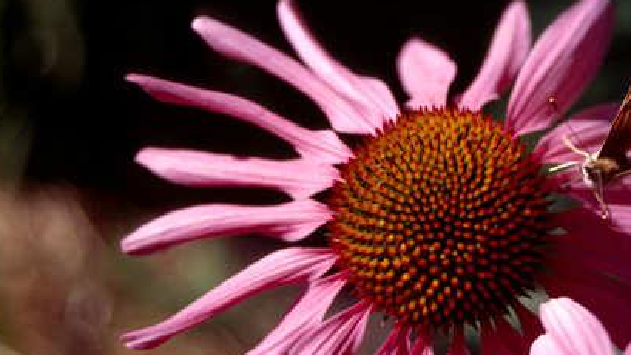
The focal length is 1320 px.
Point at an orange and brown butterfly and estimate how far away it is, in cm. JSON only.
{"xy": [630, 133], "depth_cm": 17.0}
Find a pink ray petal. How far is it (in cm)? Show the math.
Location: (249, 114)
Edges: (127, 74), (350, 155)
Apparent size = sqrt((350 - 127)**2 + (155 - 74)**2) = 237 px
Actual size ~ 3.6 cm
Distance from the camera = focal length * actual size / apparent size = 1320 * 3.6 / 237 = 20.1 cm
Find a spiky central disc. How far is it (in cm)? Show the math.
Location: (440, 218)
Edges: (389, 314), (492, 121)
Apparent size = sqrt((492 - 389)**2 + (314 - 121)**2) = 219 px
Actual size ~ 3.2 cm
Distance from the camera = focal length * actual size / apparent size = 1320 * 3.2 / 219 = 19.3 cm
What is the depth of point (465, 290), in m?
0.188
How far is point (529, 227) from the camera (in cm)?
19.2
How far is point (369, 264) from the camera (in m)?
0.192
